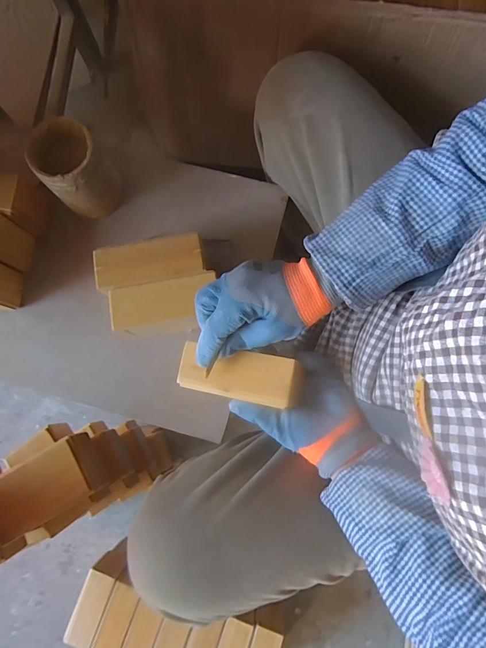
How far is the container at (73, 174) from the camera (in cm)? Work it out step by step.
Edges: (40, 124), (108, 215)
True size ≈ 14.5 cm
Size in the image = √((108 - 40)² + (215 - 124)²) = 114 px
Focal length ≈ 360 px
Distance from the camera = focal length × true size / size in the image = 360 × 14.5 / 114 = 45.8 cm
